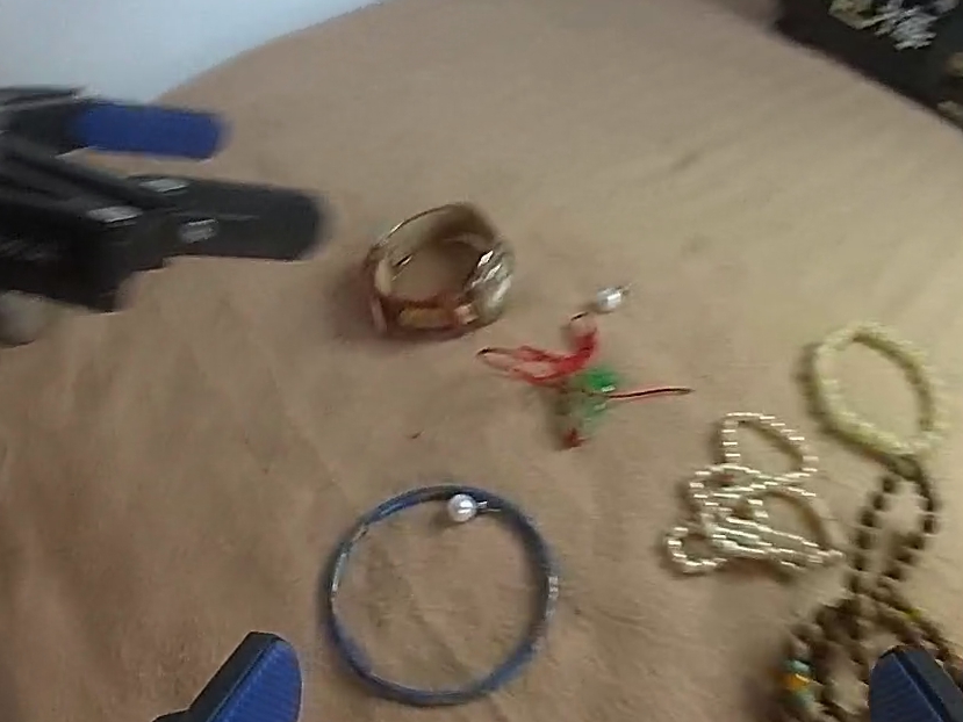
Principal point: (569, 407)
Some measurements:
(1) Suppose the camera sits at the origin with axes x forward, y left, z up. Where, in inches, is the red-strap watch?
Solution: (11.0, 2.1, 2.4)
